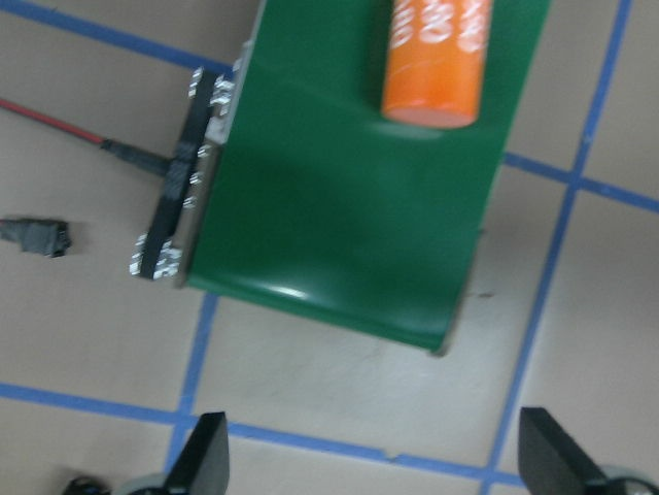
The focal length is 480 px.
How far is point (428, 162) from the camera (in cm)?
26.5
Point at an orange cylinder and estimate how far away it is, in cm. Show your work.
Pixel: (438, 38)
Edge pixels: (388, 55), (483, 66)
Size in the image = sqrt((483 - 388)^2 + (66 - 55)^2) = 96 px
True size ≈ 4.9 cm
Distance from the camera = focal length * true size / size in the image = 480 * 4.9 / 96 = 24.5 cm
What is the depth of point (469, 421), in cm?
37.1
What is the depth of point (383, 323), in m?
0.271
